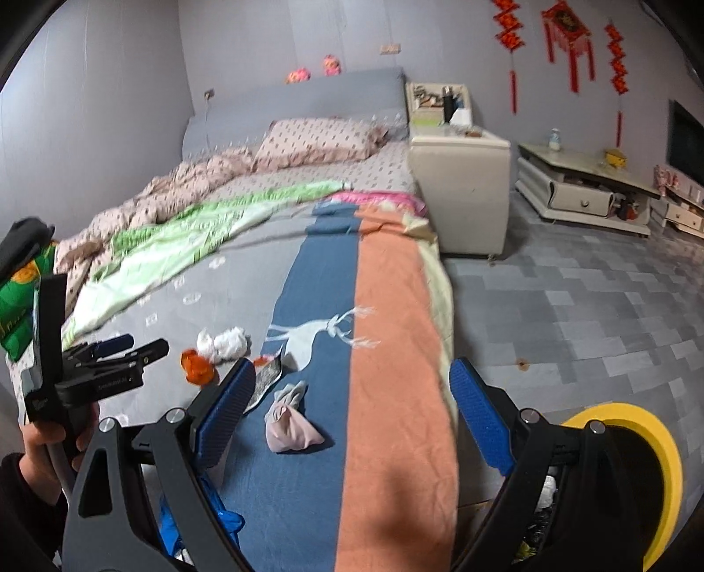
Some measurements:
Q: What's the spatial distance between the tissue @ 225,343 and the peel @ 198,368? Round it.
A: 5 cm
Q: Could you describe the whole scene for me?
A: This is a bedroom with a bed covered in striped and patterned bedding, and a few small crumpled items lie on it. A pale cabinet stands beside the bed, with a low table and red hanging decorations further back. Black gripper jaws with blue pads reach in from the bottom, and a hand holds another black device on the left.
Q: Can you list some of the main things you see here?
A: Bed, pillow, bedside cabinet, low table, bin, wall hangings
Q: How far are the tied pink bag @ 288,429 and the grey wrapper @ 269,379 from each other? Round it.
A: 10 cm
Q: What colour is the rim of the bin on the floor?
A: Yellow
